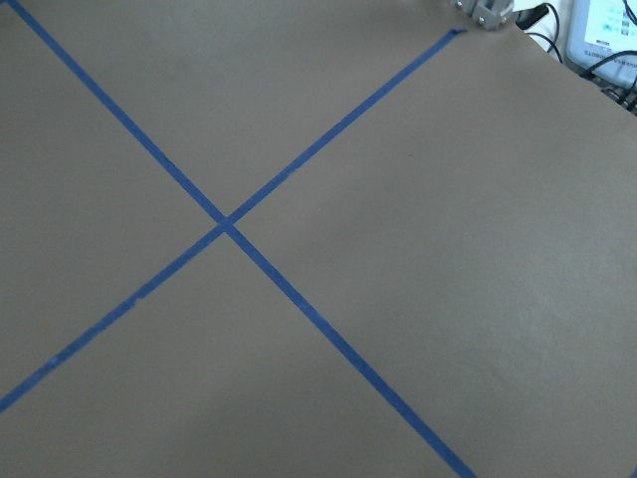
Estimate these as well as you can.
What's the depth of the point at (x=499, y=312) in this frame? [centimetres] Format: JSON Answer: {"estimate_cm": 41}
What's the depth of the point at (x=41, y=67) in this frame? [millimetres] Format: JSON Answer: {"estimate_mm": 502}
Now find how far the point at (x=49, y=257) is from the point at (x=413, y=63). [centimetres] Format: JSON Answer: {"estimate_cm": 42}
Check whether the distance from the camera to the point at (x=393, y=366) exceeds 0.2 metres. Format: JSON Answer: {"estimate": true}
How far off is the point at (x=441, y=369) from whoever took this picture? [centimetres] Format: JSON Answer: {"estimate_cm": 39}
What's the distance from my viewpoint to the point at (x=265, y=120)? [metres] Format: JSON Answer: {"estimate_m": 0.48}
